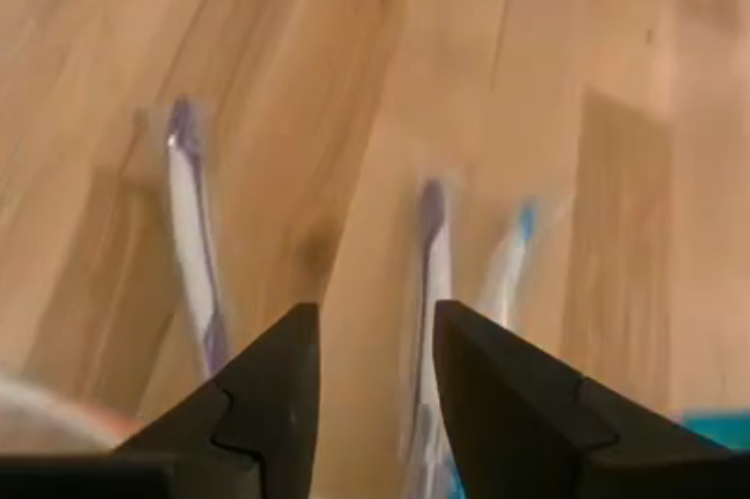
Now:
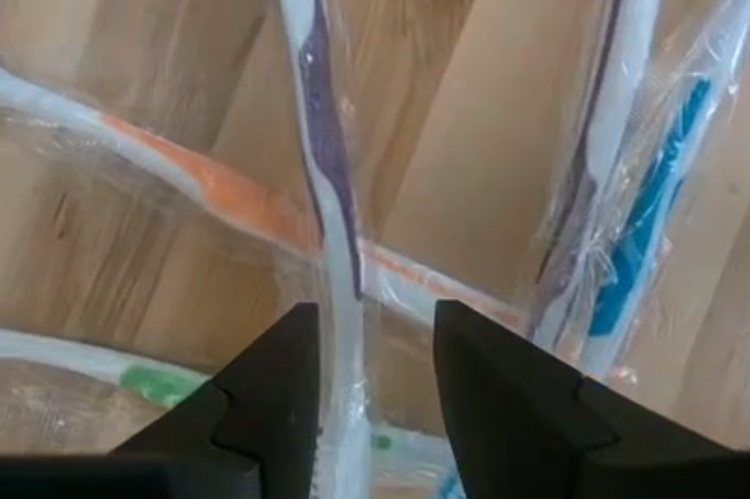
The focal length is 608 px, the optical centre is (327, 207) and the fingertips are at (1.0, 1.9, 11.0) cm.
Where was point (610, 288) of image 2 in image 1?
[454, 496]
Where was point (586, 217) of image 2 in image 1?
[427, 442]
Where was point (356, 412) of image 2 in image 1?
out of view
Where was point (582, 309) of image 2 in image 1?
out of view
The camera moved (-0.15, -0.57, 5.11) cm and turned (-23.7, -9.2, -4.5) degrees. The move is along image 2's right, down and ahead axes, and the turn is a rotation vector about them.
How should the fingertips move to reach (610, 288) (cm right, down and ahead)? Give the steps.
In image 1: (454, 496)
Lens distortion: small
With the camera's turn undone = (454, 496) rotated by (23.7, 9.2, 4.5) degrees = (530, 243)
Shift in x = 530 − 610 = -80 px
Pixels from centre = 530 − 327 = 203 px
Depth = (focal length × move right − pixels from centre × move ahead) ÷ shift = (608 × (-0.15) − 203 × 5.11) ÷ (-80) = (-91.2 − 1037.33) ÷ (-80) = -1128.53 ÷ (-80) = 14.1 cm
Right of the camera = (x − centre x) × depth ÷ focal length = (610 − 327) × 14.1 ÷ 608 = 6.6 cm
Down from the camera = (y − centre y) × depth ÷ focal length = (288 − 207) × 14.1 ÷ 608 = 1.9 cm
From the fingertips = (right, down, depth) − fingertips = (6.6, 1.9, 14.1) − (1.0, 1.9, 11.0) = (5.6, 0.0, 3.1) cm
Between the fingers? no
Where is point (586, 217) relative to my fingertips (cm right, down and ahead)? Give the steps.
In image 1: (427, 442)
Lens distortion: small
With the camera's turn undone = (427, 442) rotated by (23.7, 9.2, 4.5) degrees = (512, 194)
Shift in x = 512 − 586 = -74 px
Pixels from centre = 512 − 327 = 185 px
Depth = (focal length × move right − pixels from centre × move ahead) ÷ shift = (608 × (-0.15) − 185 × 5.11) ÷ (-74) = (-91.2 − 945.35) ÷ (-74) = -1036.55 ÷ (-74) = 14.0 cm
Right of the camera = (x − centre x) × depth ÷ focal length = (586 − 327) × 14.0 ÷ 608 = 6.0 cm
Down from the camera = (y − centre y) × depth ÷ focal length = (217 − 207) × 14.0 ÷ 608 = 0.2 cm
From the fingertips = (right, down, depth) − fingertips = (6.0, 0.2, 14.0) − (1.0, 1.9, 11.0) = (5.0, -1.7, 3.0) cm
Between the fingers? no
